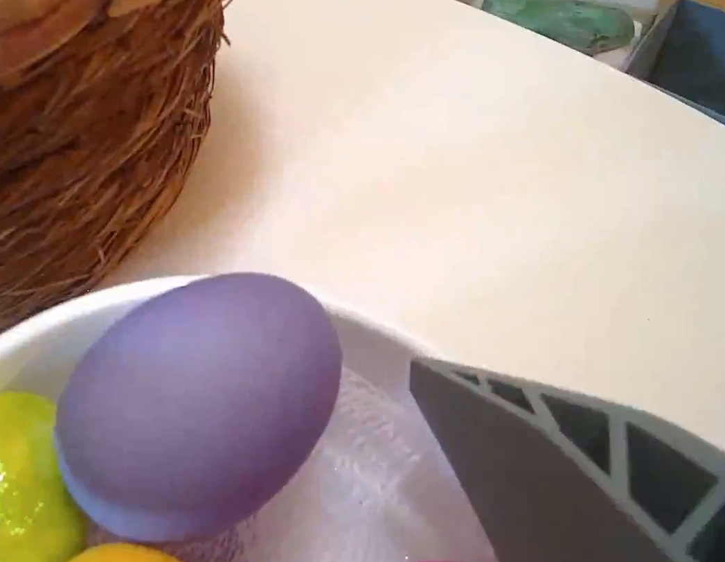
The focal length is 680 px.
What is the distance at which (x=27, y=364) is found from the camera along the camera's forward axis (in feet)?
0.441

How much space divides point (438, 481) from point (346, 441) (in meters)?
0.022

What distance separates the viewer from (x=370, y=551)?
15.5 centimetres

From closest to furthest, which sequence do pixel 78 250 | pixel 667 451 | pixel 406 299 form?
pixel 667 451
pixel 78 250
pixel 406 299

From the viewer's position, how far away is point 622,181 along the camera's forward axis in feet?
0.879

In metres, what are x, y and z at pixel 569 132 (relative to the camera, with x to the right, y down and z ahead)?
(0.085, -0.059, 0.285)

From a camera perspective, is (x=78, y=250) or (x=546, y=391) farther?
(x=78, y=250)

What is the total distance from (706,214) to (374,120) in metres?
0.127

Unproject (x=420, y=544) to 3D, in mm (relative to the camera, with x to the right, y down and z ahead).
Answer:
(13, 56, 153)

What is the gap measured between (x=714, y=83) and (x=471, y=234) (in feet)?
4.525

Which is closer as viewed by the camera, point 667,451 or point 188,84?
point 667,451

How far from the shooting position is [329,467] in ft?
0.530

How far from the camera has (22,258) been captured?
0.554 ft

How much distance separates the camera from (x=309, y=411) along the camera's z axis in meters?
0.113

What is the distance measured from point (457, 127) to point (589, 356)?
110mm

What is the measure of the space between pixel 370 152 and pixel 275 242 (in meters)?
0.061

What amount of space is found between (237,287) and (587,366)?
0.432 ft

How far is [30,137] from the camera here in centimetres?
14.2

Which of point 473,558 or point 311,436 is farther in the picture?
point 473,558

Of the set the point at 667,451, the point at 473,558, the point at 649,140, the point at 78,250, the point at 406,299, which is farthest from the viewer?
the point at 649,140

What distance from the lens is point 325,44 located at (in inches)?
12.38

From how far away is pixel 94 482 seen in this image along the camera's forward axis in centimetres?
10.7

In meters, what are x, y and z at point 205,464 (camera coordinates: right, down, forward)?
(-0.023, 0.029, 0.106)
